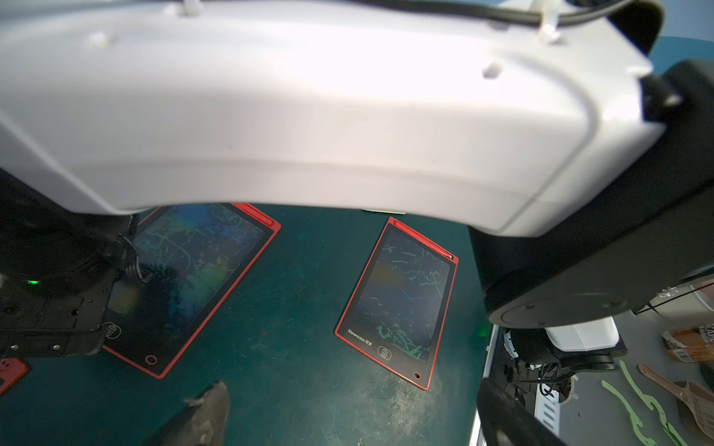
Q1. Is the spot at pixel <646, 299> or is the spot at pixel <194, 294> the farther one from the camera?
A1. spot at pixel <194, 294>

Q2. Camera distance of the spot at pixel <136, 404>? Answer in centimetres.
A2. 24.0

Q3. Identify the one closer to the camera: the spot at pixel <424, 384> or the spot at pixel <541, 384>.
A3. spot at pixel <424, 384>

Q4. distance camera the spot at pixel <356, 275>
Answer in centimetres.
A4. 37.3

